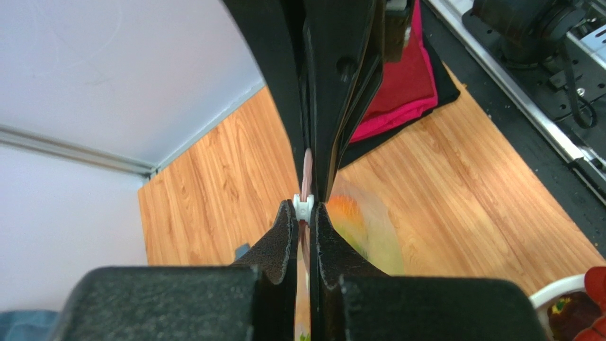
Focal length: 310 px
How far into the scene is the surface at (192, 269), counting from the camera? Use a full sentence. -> Relative to the camera, the surface at (192, 269) sits at a depth of 1.3 inches.
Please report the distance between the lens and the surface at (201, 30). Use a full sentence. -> The distance from the camera to the surface at (201, 30) is 21.3 inches.
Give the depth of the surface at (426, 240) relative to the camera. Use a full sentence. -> Looking through the camera, the surface at (426, 240) is about 16.0 inches away.
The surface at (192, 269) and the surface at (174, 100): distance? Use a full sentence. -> The vector from the surface at (192, 269) to the surface at (174, 100) has a length of 27.4 inches.
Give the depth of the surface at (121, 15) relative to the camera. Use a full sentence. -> The z-distance from the camera to the surface at (121, 15) is 18.6 inches.
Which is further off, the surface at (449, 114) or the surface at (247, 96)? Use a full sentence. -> Depth comparison of the surface at (449, 114) and the surface at (247, 96): the farther is the surface at (247, 96).
